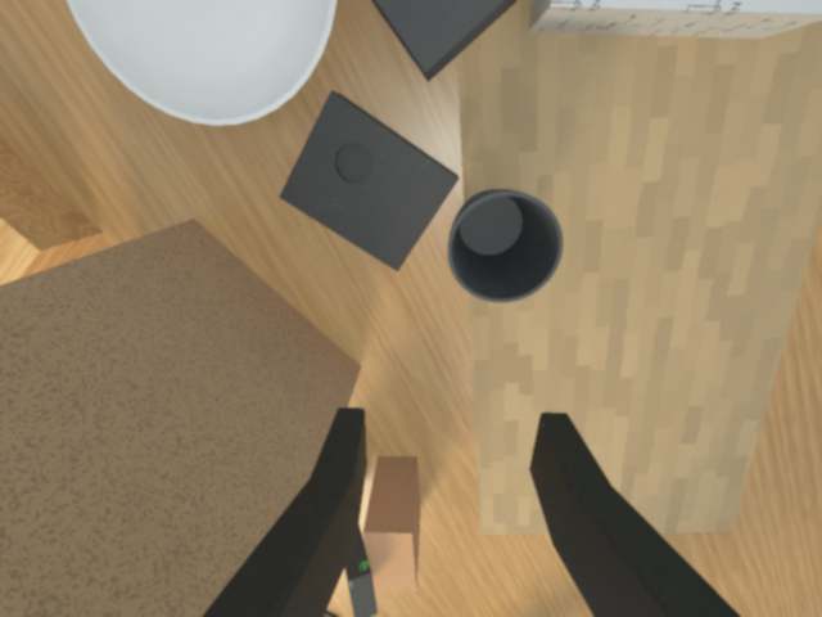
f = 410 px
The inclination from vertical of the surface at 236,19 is 90 deg.
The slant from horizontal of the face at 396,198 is 0 deg.
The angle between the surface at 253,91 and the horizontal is 39 deg.
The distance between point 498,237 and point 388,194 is 7.9 centimetres.
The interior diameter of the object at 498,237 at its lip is 5.4 centimetres.
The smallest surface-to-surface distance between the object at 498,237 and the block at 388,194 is 1.0 centimetres.
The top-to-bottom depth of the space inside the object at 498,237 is 6.4 centimetres.
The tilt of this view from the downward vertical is 23 deg.
